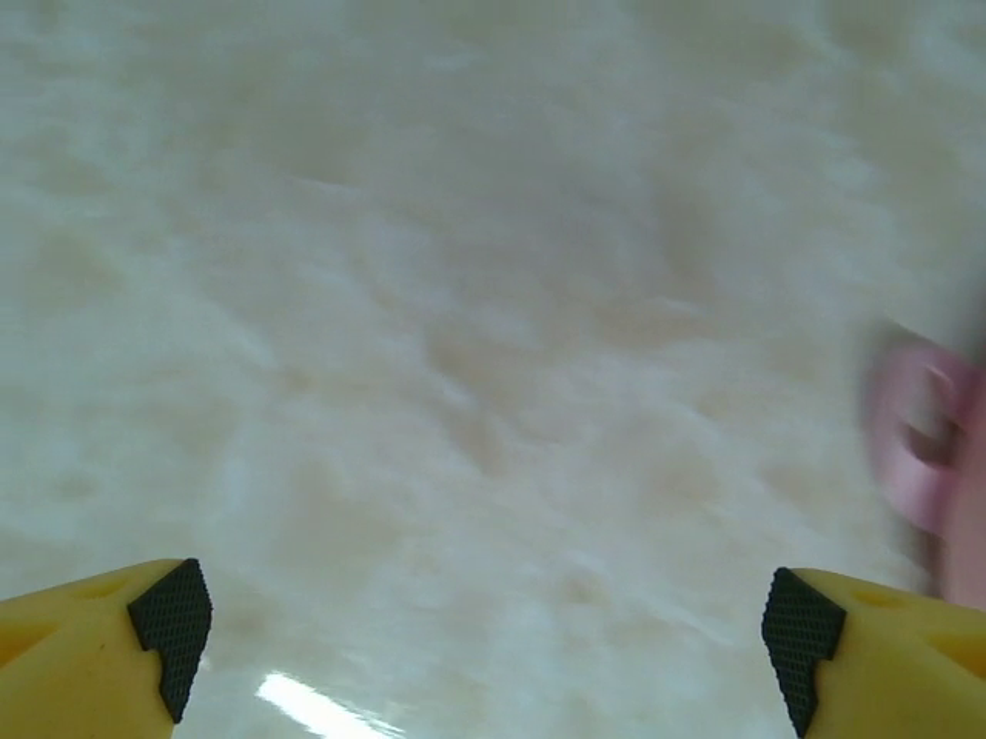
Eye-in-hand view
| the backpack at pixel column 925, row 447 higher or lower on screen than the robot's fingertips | Higher. |
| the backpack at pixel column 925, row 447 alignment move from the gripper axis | Right: 165 mm, down: 52 mm. |
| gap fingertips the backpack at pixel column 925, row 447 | 213 mm. |
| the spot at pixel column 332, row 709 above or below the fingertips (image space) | Below. |
